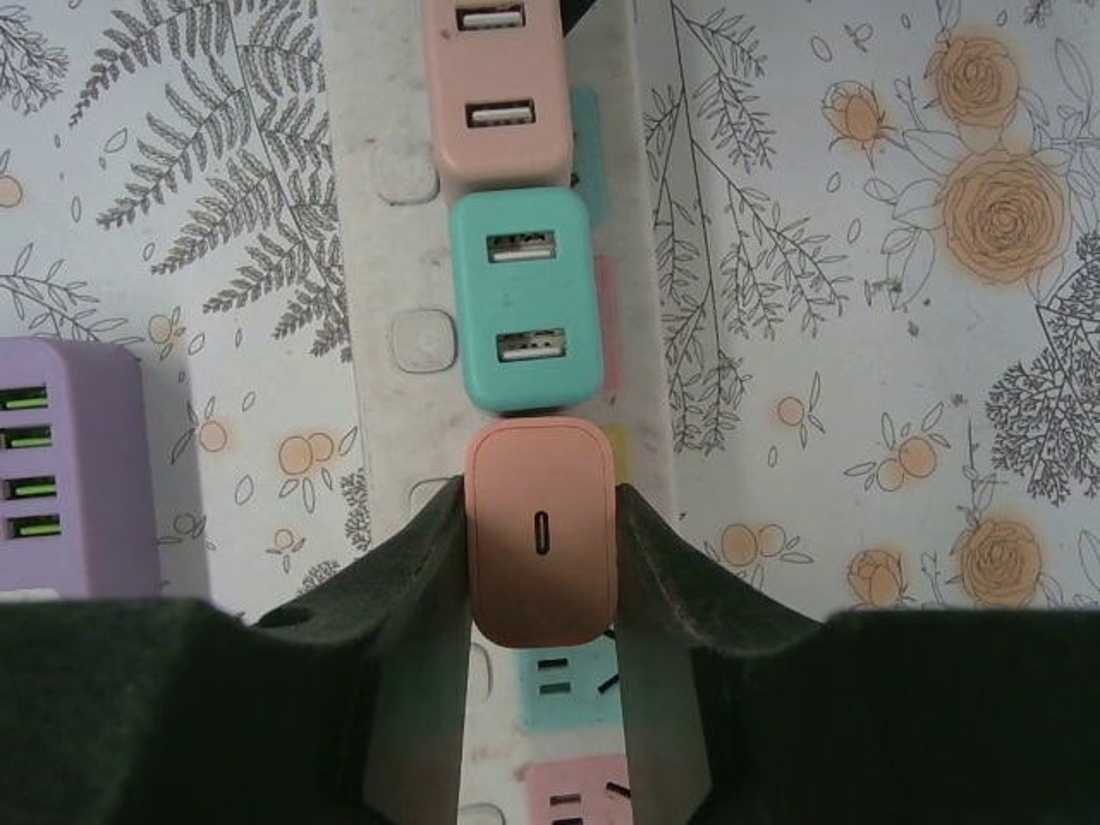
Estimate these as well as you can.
After rotating the image 180 degrees, would the teal two-port plug be shown lower than the white power strip? yes
In standard image coordinates, where y grows downward, which of the white power strip or the teal two-port plug has the larger y value? the white power strip
